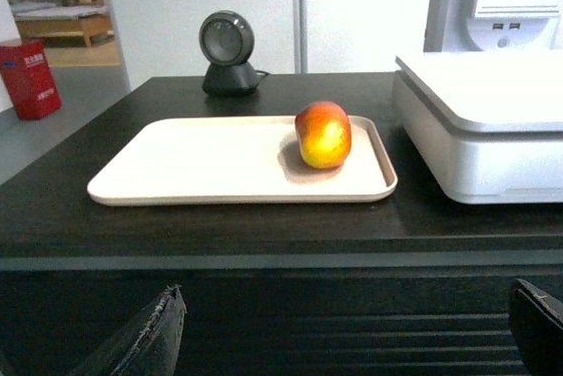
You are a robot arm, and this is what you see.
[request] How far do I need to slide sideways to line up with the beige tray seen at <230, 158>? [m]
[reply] Left 0.096 m.
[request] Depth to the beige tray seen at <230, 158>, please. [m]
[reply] 0.470 m.
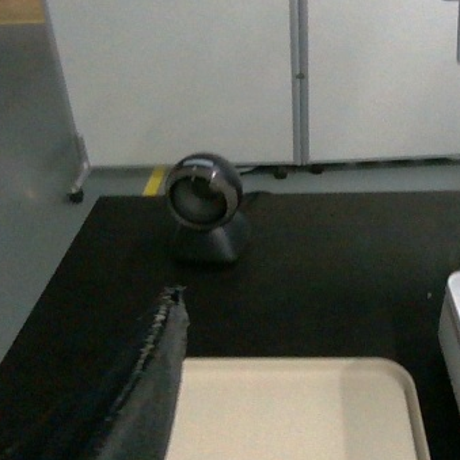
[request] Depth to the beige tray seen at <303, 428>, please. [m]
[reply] 0.478 m.
